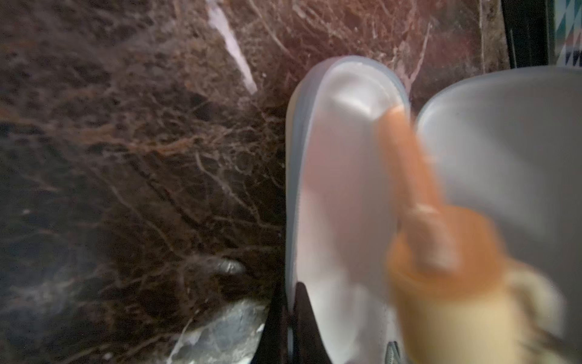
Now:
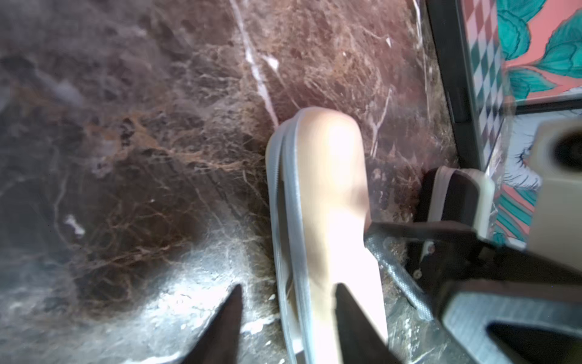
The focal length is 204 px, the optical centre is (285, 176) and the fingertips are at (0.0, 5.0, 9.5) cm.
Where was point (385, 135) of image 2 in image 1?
[422, 94]
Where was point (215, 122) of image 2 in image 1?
[133, 74]
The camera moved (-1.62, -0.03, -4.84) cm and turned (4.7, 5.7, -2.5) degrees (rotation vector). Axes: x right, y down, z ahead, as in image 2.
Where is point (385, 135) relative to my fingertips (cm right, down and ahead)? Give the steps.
In image 1: (422, 94)
Lens distortion: small, but non-square pixels can throw off triangulation
Depth by eye ~ 21.3 cm
Right of the camera ~ 10.4 cm
Down from the camera ~ -4.0 cm
From the fingertips = (right, down, depth) - fingertips = (10.4, -4.0, 21.3) - (0.0, 5.0, 9.5) = (10.4, -9.0, 11.8) cm
Between the fingers? no
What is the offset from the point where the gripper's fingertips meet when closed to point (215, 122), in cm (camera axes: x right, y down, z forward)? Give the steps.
In image 1: (133, 74)
Lens distortion: small
With the camera's turn undone = (133, 74) rotated by (-4.7, -5.7, 2.5) degrees = (111, 80)
Disparity in x = 111 - 215 = -104 px
Pixels from centre = 111 - 285 = -174 px
Depth = (focal length * move right - pixels from centre * move ahead) / disparity = (204 * (-1.62) - (-174) * (-4.84)) / (-104) = (-330.48 - 842.16) / (-104) = -1172.64 / (-104) = 11.3 cm
Right of the camera ~ -3.9 cm
Down from the camera ~ -2.8 cm
From the fingertips = (right, down, depth) - fingertips = (-3.9, -2.8, 11.3) - (0.0, 5.0, 9.5) = (-3.9, -7.8, 1.8) cm
Between the fingers? no
